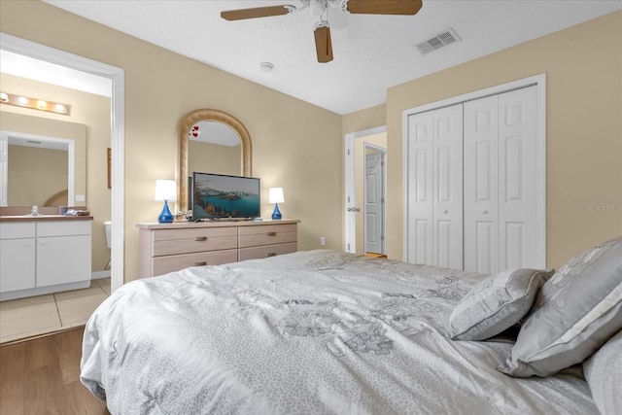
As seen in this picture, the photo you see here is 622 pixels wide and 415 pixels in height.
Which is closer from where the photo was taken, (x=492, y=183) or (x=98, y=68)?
(x=98, y=68)

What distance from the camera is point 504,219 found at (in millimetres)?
2955

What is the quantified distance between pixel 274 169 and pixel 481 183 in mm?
2478

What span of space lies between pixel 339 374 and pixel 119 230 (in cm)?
275

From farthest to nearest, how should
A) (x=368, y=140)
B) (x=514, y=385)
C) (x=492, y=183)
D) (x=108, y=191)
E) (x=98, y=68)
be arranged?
(x=368, y=140), (x=108, y=191), (x=492, y=183), (x=98, y=68), (x=514, y=385)

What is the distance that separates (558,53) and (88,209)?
5681mm

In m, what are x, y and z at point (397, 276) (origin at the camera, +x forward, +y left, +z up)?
(1.55, -0.47, -0.37)

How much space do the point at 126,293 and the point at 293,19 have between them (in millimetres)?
2401

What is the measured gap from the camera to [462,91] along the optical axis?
323 cm

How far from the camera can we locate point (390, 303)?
3.66ft

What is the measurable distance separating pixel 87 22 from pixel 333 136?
3.31m

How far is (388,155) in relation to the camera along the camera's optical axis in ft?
12.8

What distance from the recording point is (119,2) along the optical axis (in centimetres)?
229

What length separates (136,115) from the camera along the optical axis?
108 inches

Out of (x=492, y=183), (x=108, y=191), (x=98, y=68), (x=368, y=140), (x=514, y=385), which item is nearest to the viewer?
(x=514, y=385)

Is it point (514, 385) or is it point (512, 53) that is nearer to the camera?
point (514, 385)

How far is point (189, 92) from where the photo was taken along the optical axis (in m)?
3.12

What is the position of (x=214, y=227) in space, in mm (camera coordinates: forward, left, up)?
(2811, 939, -198)

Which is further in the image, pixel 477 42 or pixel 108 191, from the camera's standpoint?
pixel 108 191

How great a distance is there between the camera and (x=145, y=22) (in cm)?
254

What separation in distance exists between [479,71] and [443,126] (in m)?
0.64

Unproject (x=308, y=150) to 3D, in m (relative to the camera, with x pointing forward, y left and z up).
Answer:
(4.40, 0.04, 0.87)

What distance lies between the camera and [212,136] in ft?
10.9
